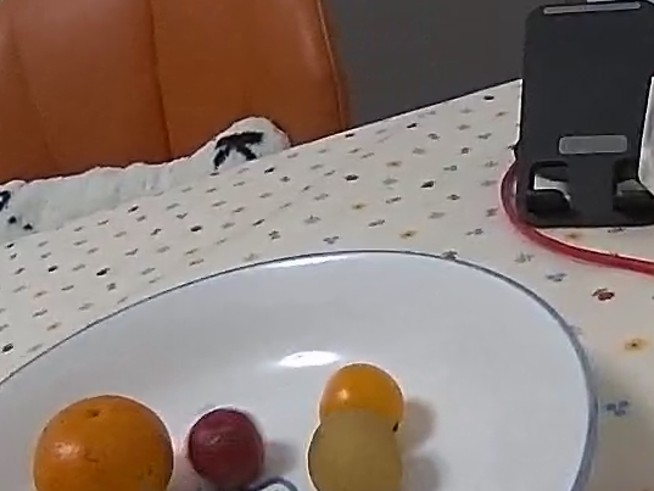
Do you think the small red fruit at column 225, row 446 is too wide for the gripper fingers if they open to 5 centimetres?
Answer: No
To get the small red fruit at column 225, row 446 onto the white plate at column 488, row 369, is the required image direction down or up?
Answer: Up
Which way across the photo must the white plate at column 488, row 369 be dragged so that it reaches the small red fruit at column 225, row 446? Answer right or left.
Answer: Left
